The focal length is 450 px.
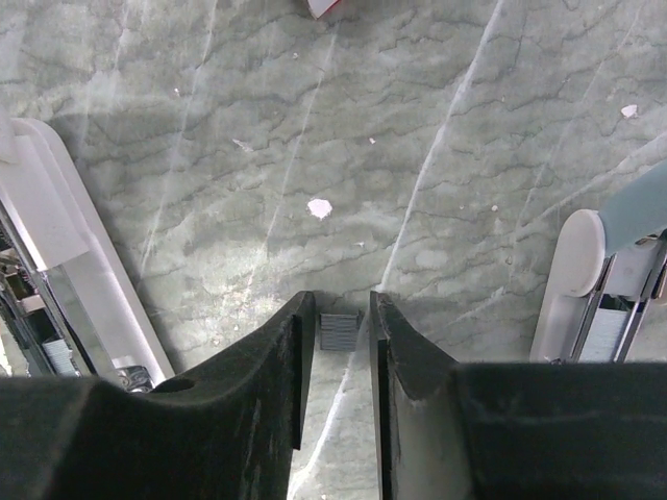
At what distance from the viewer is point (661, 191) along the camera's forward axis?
0.318ft

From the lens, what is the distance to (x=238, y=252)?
151 mm

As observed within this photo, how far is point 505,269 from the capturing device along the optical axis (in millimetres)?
146

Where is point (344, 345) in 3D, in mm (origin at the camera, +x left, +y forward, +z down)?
(-4, 157, 33)

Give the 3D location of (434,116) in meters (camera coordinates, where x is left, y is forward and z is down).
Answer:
(-0.030, 0.134, -0.040)

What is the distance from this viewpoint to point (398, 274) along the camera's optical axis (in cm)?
14.9

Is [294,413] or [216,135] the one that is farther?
[216,135]

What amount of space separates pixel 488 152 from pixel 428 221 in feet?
0.091

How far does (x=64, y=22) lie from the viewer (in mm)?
134

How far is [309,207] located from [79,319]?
0.075m

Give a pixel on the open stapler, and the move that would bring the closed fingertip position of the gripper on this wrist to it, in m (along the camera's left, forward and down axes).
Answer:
(65, 240), offset (0.081, -0.013, -0.021)

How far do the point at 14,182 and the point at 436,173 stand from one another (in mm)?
118

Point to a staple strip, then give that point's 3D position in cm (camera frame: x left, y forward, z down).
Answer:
(339, 330), at (-0.2, 15.5, 2.8)

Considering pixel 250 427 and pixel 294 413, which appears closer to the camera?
pixel 250 427

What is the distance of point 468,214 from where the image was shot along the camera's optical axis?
0.142m

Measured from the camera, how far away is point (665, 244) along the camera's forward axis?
0.385ft

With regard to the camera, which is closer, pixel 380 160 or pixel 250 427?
pixel 250 427

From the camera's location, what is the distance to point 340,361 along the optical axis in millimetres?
160
